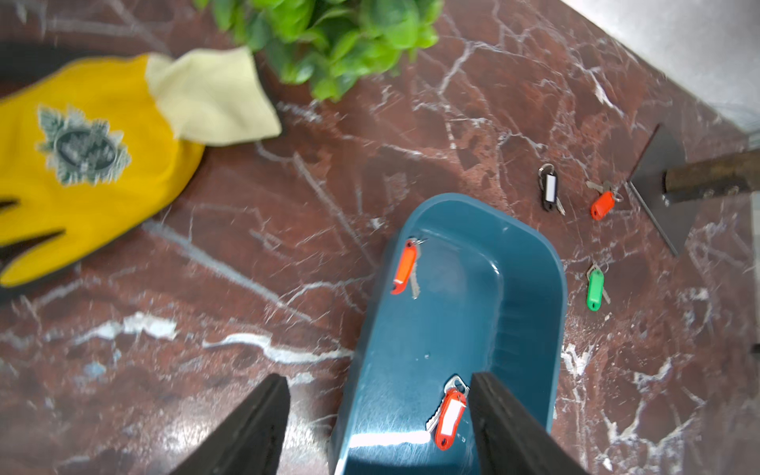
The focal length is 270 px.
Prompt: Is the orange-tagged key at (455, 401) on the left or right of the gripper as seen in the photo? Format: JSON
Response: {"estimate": "right"}

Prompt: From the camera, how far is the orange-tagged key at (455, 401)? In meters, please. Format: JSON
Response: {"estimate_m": 0.247}

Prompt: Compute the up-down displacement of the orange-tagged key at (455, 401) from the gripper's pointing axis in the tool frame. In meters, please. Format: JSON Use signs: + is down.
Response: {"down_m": 0.152}

